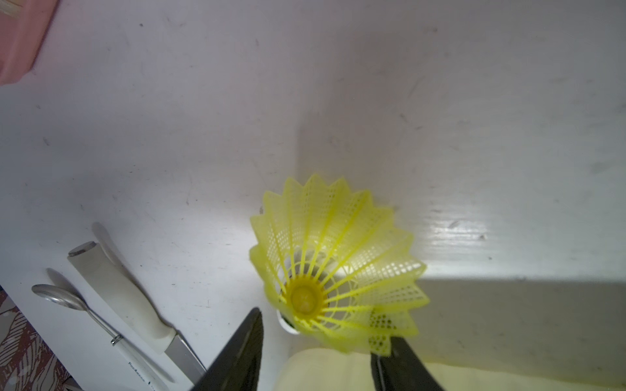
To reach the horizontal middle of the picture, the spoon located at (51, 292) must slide right.
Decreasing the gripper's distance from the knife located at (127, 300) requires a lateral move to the left.
